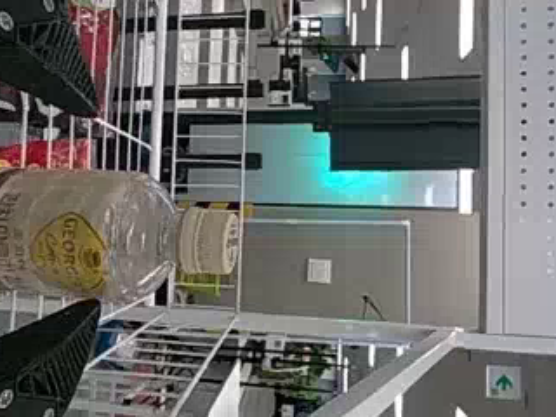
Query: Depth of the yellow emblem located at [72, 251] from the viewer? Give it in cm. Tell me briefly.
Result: The yellow emblem located at [72, 251] is at a depth of 14.7 centimetres.
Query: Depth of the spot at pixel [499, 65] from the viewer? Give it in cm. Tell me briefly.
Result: The spot at pixel [499, 65] is at a depth of 38.7 centimetres.
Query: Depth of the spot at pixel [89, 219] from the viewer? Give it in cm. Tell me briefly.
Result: The spot at pixel [89, 219] is at a depth of 14.6 centimetres.
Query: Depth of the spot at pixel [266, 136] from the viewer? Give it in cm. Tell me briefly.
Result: The spot at pixel [266, 136] is at a depth of 212.4 centimetres.
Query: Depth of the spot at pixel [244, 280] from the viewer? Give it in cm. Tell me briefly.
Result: The spot at pixel [244, 280] is at a depth of 204.4 centimetres.
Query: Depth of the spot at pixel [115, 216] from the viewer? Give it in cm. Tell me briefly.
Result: The spot at pixel [115, 216] is at a depth of 15.0 centimetres.
